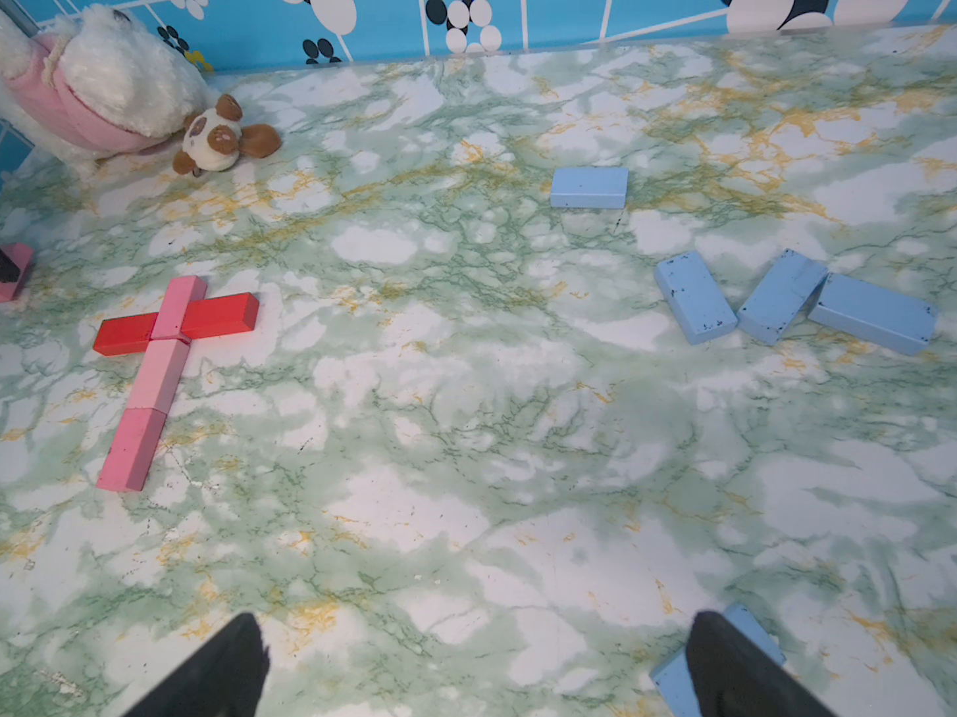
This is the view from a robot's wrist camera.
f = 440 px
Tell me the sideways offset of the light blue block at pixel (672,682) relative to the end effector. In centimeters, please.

10.5 cm to the right

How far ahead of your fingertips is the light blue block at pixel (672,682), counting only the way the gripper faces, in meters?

around 0.078 m

